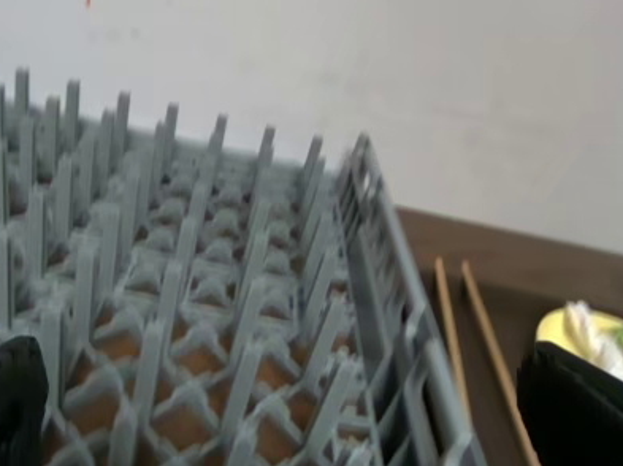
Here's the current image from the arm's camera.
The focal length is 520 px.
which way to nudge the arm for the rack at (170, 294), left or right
left
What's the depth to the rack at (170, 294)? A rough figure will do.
0.38 metres
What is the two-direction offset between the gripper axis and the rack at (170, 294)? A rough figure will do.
0.08 metres to the left, 0.17 metres down
